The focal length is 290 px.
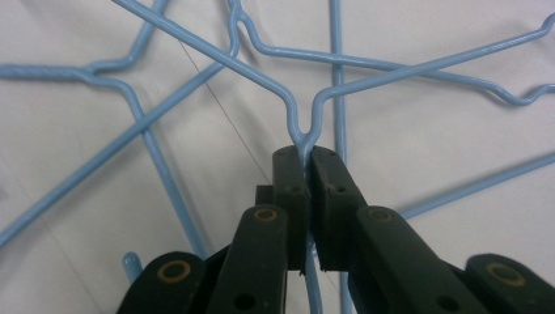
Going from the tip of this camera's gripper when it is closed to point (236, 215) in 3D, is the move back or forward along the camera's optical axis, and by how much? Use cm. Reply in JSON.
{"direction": "forward", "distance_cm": 2.2}

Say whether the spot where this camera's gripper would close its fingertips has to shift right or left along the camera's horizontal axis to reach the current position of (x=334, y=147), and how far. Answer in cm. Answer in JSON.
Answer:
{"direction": "right", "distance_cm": 2.0}

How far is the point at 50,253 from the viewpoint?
0.400 ft

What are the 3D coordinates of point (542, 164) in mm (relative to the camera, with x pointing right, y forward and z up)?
(149, 159, -4)

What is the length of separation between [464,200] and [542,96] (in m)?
0.08

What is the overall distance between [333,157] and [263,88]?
0.07m

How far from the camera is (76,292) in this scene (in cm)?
12.2

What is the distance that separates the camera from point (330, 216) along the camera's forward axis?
73 mm

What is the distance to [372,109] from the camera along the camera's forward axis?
0.488 ft

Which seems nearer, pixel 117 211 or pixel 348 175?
pixel 348 175

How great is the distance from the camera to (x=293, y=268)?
7.6 centimetres

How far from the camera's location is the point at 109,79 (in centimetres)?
12.7

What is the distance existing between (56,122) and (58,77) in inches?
0.80

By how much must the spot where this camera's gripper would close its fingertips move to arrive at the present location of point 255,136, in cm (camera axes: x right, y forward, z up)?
(-1.9, 2.7, 1.6)

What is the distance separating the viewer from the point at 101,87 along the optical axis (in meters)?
0.13

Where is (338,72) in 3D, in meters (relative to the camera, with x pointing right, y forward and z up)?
(0.032, 0.147, 0.043)

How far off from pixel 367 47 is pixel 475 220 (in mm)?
109

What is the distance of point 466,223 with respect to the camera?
151 mm

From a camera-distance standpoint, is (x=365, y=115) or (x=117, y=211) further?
(x=365, y=115)

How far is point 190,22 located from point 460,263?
185 millimetres

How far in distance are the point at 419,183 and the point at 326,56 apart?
82 millimetres

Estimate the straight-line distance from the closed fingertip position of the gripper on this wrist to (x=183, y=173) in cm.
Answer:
5.6

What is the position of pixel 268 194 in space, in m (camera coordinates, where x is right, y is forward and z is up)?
(-0.002, 0.084, -0.011)

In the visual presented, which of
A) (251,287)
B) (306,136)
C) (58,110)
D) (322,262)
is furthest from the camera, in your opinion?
(58,110)

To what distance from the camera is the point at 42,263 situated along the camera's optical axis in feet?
0.40

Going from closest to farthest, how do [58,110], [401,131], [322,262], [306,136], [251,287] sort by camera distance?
[251,287] → [322,262] → [306,136] → [58,110] → [401,131]

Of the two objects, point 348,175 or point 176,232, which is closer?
point 348,175
